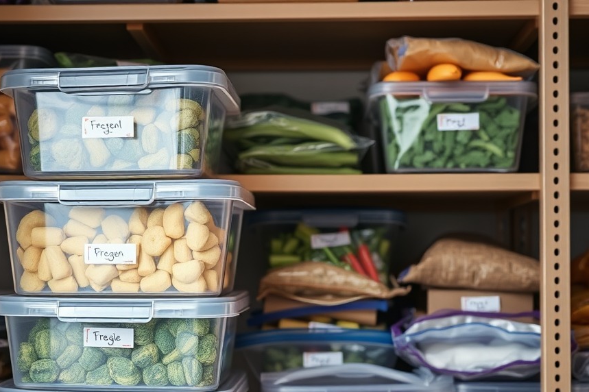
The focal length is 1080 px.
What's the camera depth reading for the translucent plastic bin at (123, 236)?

approx. 1.27 metres

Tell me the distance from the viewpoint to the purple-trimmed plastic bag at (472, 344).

approx. 1.38 metres

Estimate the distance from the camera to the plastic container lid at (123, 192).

approx. 1.27 metres

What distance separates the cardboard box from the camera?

approx. 1.44 metres

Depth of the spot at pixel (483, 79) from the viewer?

approx. 1.36 metres

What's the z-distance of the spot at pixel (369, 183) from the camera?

approx. 1.37 metres

